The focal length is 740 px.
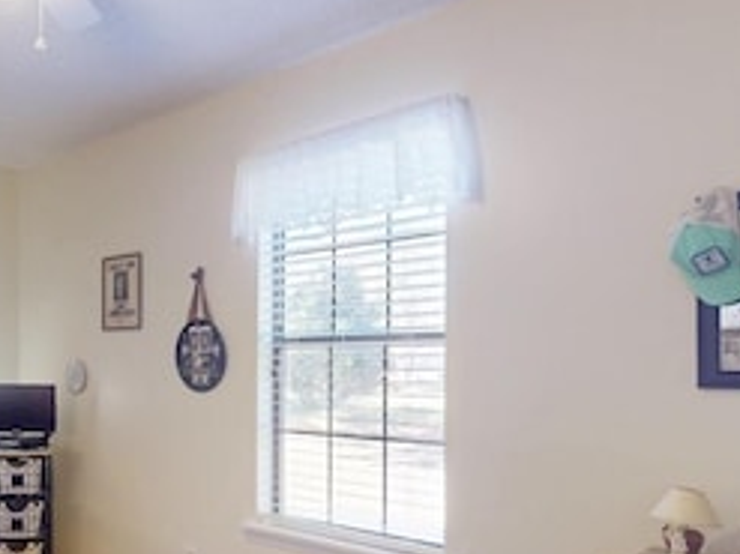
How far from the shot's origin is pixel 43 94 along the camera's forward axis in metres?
3.27

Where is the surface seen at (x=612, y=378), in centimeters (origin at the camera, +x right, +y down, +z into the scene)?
(69, 33, 252)

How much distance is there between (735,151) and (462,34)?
95 centimetres

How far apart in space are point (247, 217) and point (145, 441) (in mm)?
1322

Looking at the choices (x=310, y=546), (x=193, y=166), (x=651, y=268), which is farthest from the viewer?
(x=193, y=166)

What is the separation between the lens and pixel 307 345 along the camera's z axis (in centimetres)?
323

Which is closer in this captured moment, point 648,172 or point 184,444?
point 648,172

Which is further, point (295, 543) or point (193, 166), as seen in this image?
point (193, 166)

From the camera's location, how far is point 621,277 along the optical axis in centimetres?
253

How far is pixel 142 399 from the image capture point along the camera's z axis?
3.69 metres

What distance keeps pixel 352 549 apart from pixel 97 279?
210cm

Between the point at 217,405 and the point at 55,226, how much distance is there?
1.73m

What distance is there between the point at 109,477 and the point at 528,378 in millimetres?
2351

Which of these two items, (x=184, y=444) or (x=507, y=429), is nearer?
(x=507, y=429)

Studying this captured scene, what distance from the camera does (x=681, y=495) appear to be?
2160 mm

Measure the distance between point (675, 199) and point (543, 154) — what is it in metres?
0.41

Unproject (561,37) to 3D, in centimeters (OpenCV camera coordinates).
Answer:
(54, -73, 270)

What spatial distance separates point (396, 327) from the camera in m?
3.00

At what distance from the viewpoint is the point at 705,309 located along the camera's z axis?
2388mm

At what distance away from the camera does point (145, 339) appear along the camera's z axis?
3.70 metres

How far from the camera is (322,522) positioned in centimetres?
309

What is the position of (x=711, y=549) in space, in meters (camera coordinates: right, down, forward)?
(0.90, 0.78, 2.33)

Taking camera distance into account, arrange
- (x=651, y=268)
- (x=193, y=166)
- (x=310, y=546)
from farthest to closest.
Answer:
(x=193, y=166), (x=310, y=546), (x=651, y=268)
